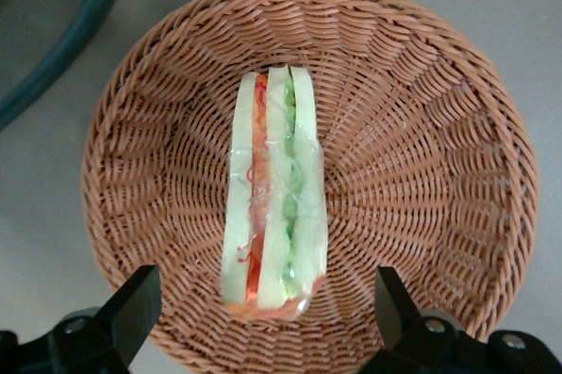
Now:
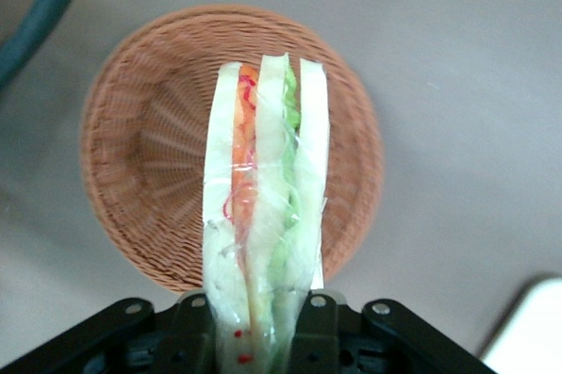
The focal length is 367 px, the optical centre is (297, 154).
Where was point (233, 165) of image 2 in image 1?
moved
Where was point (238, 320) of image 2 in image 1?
moved
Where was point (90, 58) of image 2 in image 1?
out of view
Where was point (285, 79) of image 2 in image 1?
moved
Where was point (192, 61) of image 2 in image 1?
[283, 51]
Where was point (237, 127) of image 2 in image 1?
moved
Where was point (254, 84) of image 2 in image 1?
moved
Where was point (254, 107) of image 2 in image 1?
moved
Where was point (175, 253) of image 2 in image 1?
[181, 297]
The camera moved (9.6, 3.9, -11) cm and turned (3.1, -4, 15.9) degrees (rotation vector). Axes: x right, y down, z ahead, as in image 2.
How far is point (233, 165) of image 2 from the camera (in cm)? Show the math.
Match in image 1: it moved, so can't triangulate
Depth ≈ 12.4 cm
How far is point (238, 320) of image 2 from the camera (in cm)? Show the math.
Match in image 1: it moved, so can't triangulate
Depth ≈ 10.8 cm
